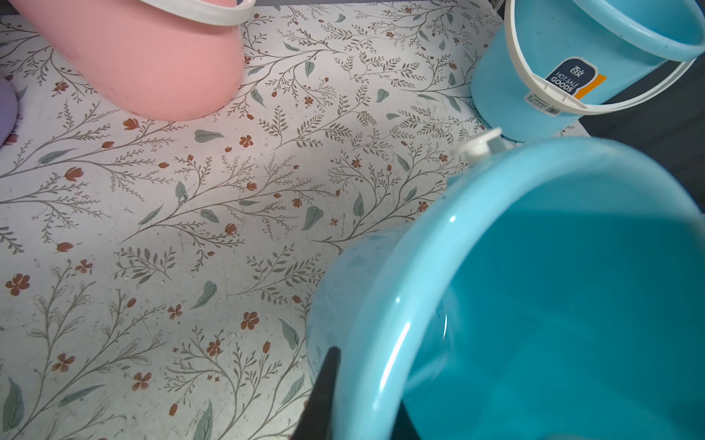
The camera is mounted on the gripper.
Tell me how far it is between the spot at (x=287, y=30) and the pink bucket @ (x=145, y=65).
A) 9.8 inches
B) 14.8 inches
A
What's the distance to the spot at (x=302, y=196) from the camera position?
A) 18.8 inches
B) 7.5 inches
C) 29.7 inches
D) 11.9 inches
D
Which one is deeper in the image, the spot at (x=364, y=82) or the pink bucket @ (x=145, y=65)?
A) the pink bucket @ (x=145, y=65)
B) the spot at (x=364, y=82)
B
what depth is the spot at (x=287, y=30) at
A) 15.5 inches
B) 7.1 inches
C) 34.1 inches
D) 74.7 inches
A
What's the extra depth of the spot at (x=440, y=70) beyond the spot at (x=266, y=120)?
A) 7.8 inches
B) 4.4 inches
C) 2.5 inches
D) 1.4 inches
B
Tell me the distance from the camera to the spot at (x=508, y=71).
A) 13.4 inches
B) 7.2 inches
A
Is the gap between the camera and the spot at (x=77, y=356) smaller than 20 inches?
A) Yes
B) No
A
I want to know how far the spot at (x=440, y=70) is from the spot at (x=266, y=120).
A) 7.2 inches
B) 12.5 inches
C) 21.8 inches
B
